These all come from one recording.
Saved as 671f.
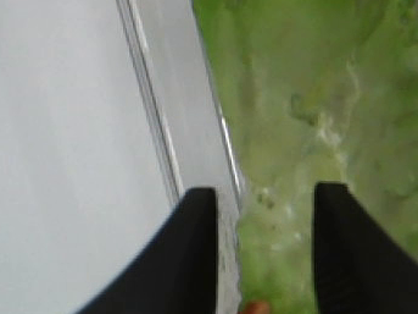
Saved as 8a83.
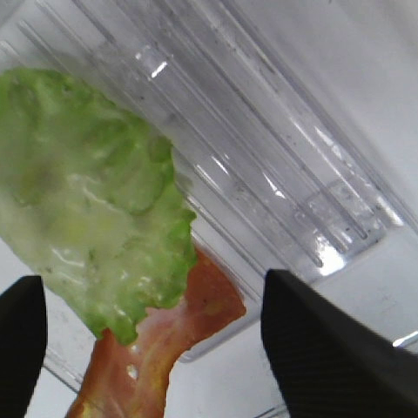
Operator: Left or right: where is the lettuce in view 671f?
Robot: Right.
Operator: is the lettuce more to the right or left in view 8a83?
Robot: Left.
